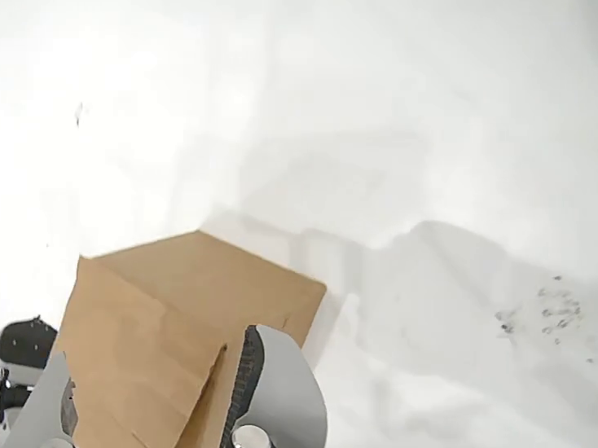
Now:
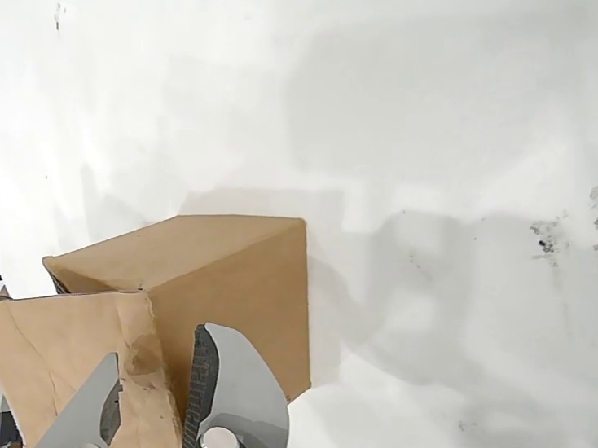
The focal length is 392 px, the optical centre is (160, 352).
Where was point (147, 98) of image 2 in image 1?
[167, 189]
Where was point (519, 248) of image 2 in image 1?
[488, 328]
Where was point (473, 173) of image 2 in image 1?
[451, 272]
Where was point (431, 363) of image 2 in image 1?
[421, 415]
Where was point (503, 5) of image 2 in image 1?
[473, 158]
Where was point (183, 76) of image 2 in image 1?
[204, 176]
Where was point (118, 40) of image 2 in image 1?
[142, 140]
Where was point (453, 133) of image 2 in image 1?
[435, 242]
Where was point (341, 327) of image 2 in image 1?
[343, 387]
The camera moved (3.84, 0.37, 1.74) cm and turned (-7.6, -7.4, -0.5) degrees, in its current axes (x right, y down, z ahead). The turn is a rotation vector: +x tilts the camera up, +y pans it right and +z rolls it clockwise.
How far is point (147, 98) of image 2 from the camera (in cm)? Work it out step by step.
Same point in image 1: (167, 189)
Lens distortion: too large to triangulate
Depth ≈ 18.9 cm
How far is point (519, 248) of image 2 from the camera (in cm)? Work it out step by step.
Same point in image 1: (488, 328)
Lens distortion: too large to triangulate
Depth ≈ 9.9 cm
